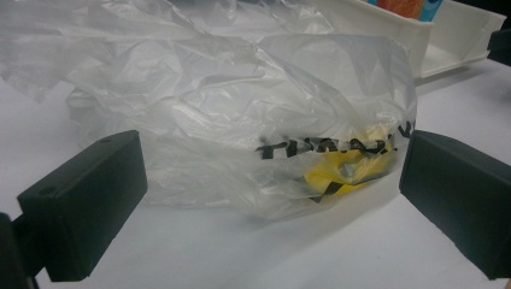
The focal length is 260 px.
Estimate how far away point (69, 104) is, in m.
0.186
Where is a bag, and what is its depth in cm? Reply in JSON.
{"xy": [241, 121], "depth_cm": 14.2}
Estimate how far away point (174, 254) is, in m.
0.140
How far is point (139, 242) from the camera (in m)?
0.143
